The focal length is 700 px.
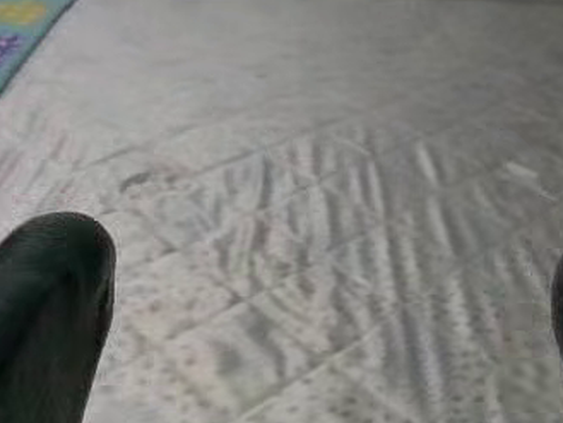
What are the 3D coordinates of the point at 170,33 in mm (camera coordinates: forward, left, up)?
(1057, 166, 266)

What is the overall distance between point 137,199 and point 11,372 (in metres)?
0.642

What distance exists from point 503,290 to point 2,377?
594mm

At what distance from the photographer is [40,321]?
0.074 metres

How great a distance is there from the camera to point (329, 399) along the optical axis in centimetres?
50.4

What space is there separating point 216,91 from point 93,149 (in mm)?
202

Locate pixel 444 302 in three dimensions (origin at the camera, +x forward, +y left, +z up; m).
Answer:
(0.597, -0.139, -0.077)

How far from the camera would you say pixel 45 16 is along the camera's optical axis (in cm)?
106.9

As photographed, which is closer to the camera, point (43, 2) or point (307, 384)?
point (307, 384)

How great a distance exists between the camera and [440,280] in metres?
0.623

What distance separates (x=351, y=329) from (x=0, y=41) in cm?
69.5

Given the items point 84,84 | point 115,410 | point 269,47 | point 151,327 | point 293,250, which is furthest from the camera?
point 269,47

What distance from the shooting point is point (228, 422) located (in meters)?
0.482

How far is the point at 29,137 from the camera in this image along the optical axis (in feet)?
2.575

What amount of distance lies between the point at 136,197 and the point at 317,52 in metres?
0.442

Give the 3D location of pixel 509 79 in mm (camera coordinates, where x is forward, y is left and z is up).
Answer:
(999, -325, 188)

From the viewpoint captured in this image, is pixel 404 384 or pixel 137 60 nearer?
pixel 404 384

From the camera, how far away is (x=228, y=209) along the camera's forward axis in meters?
0.693

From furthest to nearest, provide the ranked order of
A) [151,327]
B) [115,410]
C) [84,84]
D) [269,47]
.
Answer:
[269,47] → [84,84] → [151,327] → [115,410]

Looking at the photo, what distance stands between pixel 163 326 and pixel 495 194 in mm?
388

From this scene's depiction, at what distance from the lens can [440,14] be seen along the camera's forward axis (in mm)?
1205

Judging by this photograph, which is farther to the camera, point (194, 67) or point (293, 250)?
point (194, 67)

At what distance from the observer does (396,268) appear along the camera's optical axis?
0.633 m
